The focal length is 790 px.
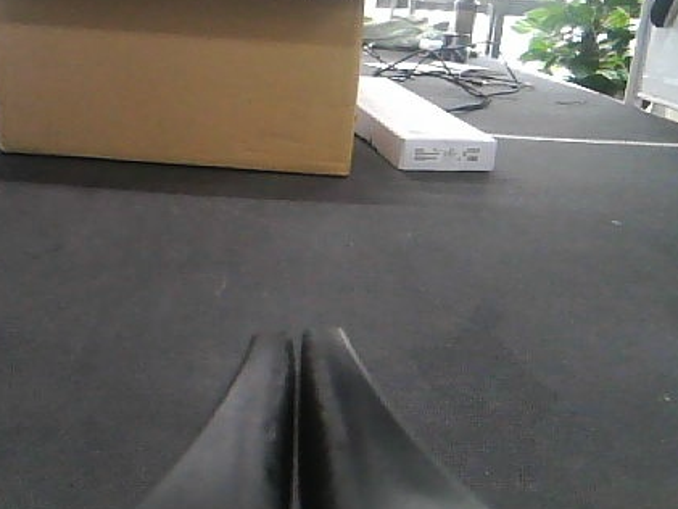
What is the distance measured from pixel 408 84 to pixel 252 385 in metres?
1.843

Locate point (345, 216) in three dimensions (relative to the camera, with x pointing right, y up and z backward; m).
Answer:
(0.007, 0.041, -0.855)

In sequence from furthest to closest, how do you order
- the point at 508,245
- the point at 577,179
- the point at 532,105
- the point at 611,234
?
1. the point at 532,105
2. the point at 577,179
3. the point at 611,234
4. the point at 508,245

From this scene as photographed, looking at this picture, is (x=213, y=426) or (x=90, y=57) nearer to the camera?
(x=213, y=426)

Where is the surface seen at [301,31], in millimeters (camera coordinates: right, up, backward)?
(-43, 263, -920)

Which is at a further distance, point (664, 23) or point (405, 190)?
point (664, 23)

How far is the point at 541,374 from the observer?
558 millimetres

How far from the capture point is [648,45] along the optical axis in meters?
1.810

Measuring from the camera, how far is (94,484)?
0.404 meters

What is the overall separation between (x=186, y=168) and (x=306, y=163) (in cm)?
15.2

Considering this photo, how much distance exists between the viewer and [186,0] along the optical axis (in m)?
0.894

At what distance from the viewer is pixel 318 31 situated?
0.921 m

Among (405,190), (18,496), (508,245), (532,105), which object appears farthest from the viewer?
(532,105)

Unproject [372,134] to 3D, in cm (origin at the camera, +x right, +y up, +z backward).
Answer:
(5.1, 17.8, -117.3)

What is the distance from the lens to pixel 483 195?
3.218 feet

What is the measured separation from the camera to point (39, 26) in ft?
2.955

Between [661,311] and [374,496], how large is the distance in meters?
0.661

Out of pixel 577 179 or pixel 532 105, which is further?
pixel 532 105

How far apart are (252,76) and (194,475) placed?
89.9 cm

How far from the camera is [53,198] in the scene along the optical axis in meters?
0.822

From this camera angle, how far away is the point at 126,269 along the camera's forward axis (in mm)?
664

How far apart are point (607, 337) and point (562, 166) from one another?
58.2cm

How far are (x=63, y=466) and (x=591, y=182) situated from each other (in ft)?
2.807
